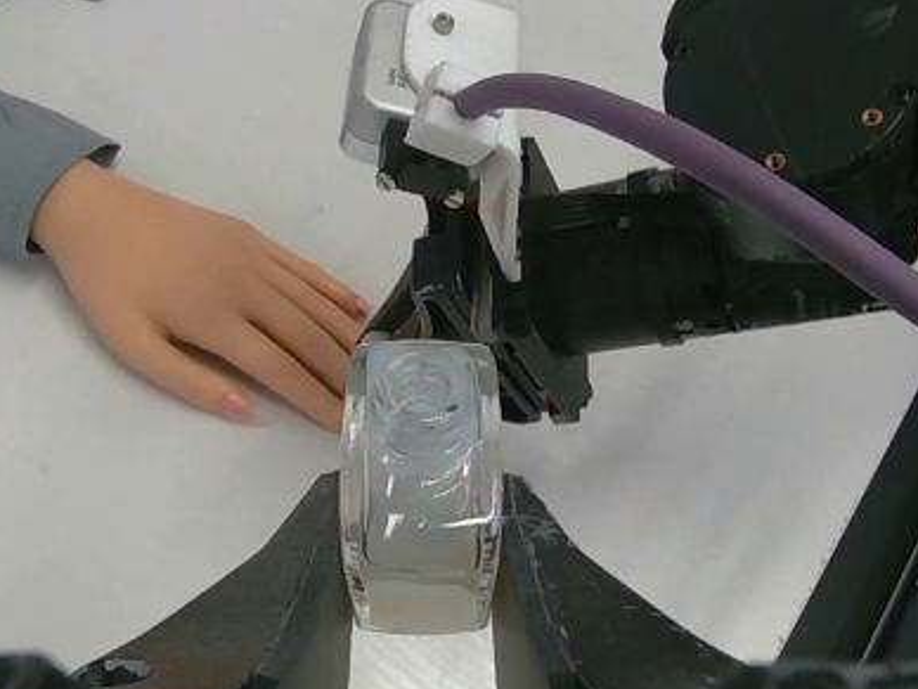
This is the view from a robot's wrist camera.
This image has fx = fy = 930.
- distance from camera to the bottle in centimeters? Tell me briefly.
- Around 12.2 cm.
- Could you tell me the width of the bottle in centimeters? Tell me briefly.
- 2.1 cm wide.
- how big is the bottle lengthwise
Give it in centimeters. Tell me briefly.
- It's about 4.3 cm long.
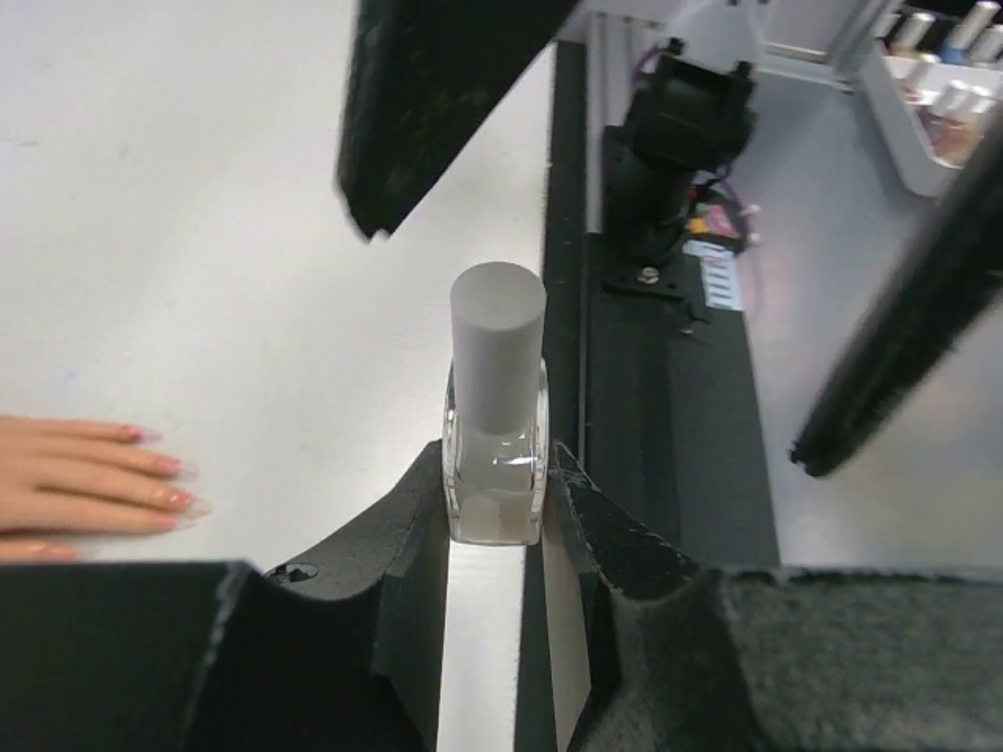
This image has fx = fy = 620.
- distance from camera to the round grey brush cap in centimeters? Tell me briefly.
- Around 9.7 cm.
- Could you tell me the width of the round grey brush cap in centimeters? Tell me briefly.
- 1.4 cm wide.
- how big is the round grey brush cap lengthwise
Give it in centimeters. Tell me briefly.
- It's about 3.1 cm long.
